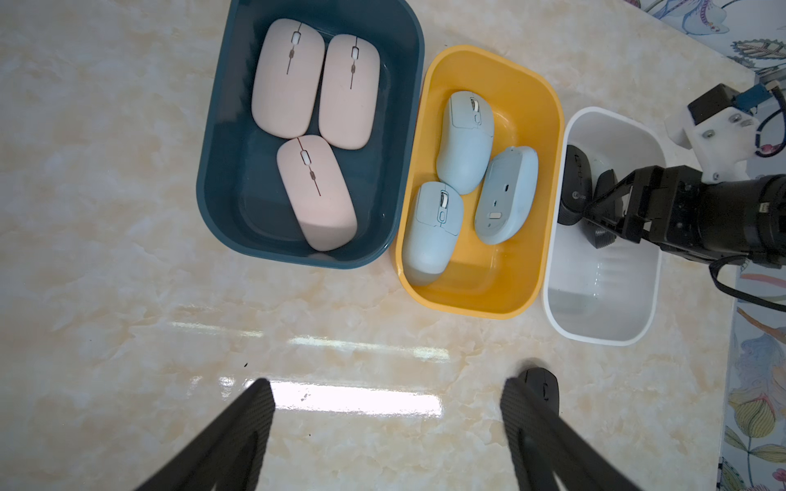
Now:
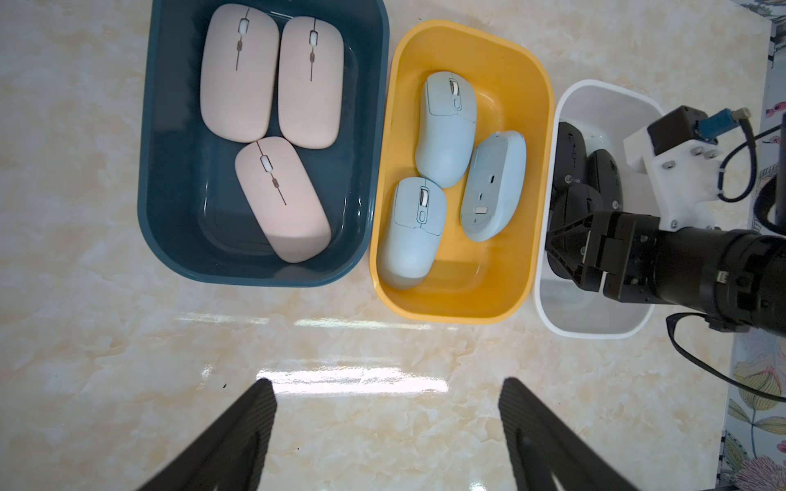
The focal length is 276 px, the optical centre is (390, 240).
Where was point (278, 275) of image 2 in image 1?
[312, 256]
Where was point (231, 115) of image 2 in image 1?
[278, 113]
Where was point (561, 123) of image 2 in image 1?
[569, 144]
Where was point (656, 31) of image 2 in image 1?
[652, 72]
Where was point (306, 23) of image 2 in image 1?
[349, 40]
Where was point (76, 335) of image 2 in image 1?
[114, 302]
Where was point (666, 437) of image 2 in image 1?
[665, 457]
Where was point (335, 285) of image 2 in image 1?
[357, 275]
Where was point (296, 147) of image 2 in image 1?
[332, 146]
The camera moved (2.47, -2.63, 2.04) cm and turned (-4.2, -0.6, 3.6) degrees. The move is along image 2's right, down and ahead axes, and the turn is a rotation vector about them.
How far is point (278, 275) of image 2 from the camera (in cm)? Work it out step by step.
Match in image 1: (312, 256)
Lens distortion: small
Without the rotation = (312, 256) rotated by (4.2, 0.6, -3.6) degrees = (316, 240)
Parallax in x = 316 − 278 = 38 px
Pixels from centre = 316 − 390 = -74 px
Depth = (focal length × move right − pixels from centre × move ahead) / parallax = (276 × 2.47 − (-74) × 2.04) / 38 = (681.72 − (-150.96)) / 38 = 832.68 / 38 = 21.9 cm
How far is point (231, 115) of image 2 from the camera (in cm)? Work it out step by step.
Match in image 1: (278, 113)
Lens distortion: small, but non-square pixels can throw off triangulation
Estimated depth ≈ 23.8 cm
